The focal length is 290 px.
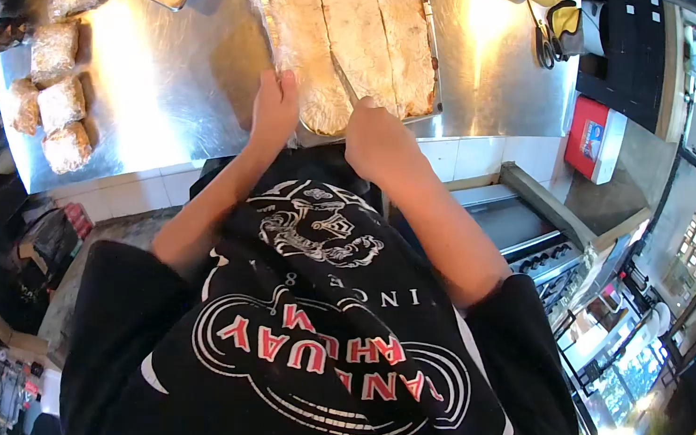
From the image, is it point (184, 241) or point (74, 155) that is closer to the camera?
point (184, 241)

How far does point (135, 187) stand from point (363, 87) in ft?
4.365

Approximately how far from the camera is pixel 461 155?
1.555 meters

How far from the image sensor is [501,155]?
169.8 centimetres

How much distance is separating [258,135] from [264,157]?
0.097 ft

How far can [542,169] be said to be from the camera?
1.862m

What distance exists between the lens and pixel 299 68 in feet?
1.261

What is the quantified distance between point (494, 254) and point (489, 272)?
0.072ft

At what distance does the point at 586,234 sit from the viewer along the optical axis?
3.830 feet

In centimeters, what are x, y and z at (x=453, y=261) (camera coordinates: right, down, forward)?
(10.7, 4.5, 27.6)

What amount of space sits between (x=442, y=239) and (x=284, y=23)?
0.354 meters

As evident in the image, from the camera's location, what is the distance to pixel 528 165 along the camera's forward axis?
182.2cm

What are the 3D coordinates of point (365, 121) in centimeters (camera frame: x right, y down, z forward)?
(1.9, -10.1, 29.3)

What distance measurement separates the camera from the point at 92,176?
42.7 centimetres

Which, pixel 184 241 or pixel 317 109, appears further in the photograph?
pixel 317 109

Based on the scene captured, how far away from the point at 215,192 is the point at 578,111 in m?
2.416

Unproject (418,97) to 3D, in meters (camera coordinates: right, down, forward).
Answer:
(0.124, -0.202, 0.455)

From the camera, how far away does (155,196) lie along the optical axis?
4.086 ft

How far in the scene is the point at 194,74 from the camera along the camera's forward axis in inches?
16.29

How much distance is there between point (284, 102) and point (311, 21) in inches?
5.51
